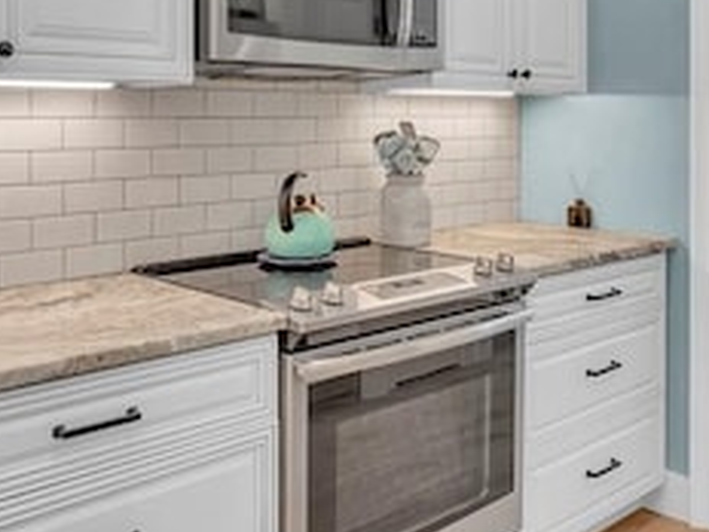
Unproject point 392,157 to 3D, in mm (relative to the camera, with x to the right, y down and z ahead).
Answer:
(123, -342, 2761)

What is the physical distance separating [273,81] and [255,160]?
0.78 ft

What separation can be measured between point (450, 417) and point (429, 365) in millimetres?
173

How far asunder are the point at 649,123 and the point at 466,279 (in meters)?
1.10

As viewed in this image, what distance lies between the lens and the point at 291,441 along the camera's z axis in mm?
1956

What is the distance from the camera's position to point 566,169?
3246 millimetres

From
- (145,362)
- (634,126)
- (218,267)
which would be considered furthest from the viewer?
(634,126)

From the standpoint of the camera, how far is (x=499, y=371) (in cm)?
238

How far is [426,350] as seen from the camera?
2135mm

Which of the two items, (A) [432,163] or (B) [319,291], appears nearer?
(B) [319,291]

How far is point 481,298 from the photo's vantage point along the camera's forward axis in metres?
2.30

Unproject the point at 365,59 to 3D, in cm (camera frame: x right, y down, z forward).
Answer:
(3, -55, 234)

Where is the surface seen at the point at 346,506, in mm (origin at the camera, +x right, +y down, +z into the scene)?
(-9, 509, 2098)

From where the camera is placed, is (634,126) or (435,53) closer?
(435,53)

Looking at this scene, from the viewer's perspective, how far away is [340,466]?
207 cm

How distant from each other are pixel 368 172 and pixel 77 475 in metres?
1.51

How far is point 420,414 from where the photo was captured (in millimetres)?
2203

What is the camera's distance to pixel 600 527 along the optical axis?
115 inches

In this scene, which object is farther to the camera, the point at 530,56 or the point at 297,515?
the point at 530,56

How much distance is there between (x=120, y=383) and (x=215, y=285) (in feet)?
1.83

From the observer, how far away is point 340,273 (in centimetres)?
242

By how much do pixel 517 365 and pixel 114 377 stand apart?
1122mm

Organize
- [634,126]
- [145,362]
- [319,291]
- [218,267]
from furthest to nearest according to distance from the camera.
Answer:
[634,126]
[218,267]
[319,291]
[145,362]
